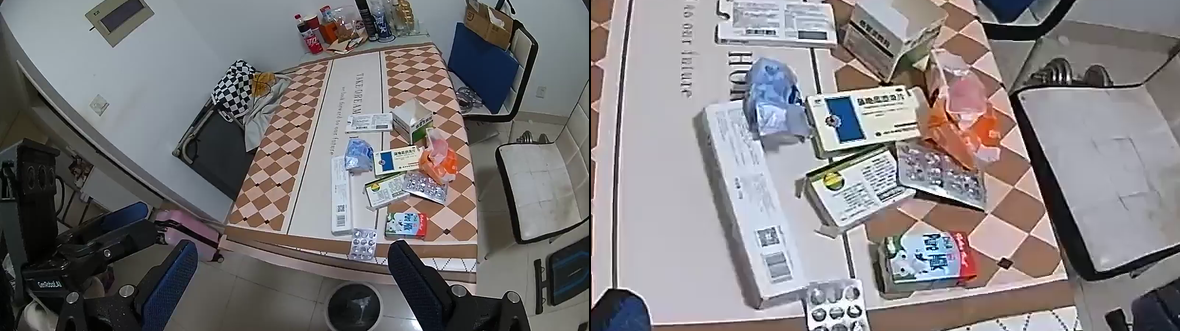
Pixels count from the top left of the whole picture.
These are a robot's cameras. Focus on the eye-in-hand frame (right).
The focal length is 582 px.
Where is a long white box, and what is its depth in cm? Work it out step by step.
Position in the image: (749, 204)
Endpoints: (723, 211), (778, 195)
Span in the image = √((778 - 723)² + (211 - 195)²) = 57 px
Physical span ≈ 5.5 cm
Depth = focal length × physical span / span in the image = 582 × 5.5 / 57 = 56.2 cm
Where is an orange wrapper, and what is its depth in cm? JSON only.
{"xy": [963, 124], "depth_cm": 65.2}
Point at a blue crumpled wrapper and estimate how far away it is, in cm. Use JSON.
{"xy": [777, 95], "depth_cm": 61.8}
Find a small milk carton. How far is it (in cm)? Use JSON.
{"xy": [929, 261], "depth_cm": 55.2}
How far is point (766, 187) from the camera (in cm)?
55.3
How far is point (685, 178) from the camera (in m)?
0.567
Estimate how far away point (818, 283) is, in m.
0.543
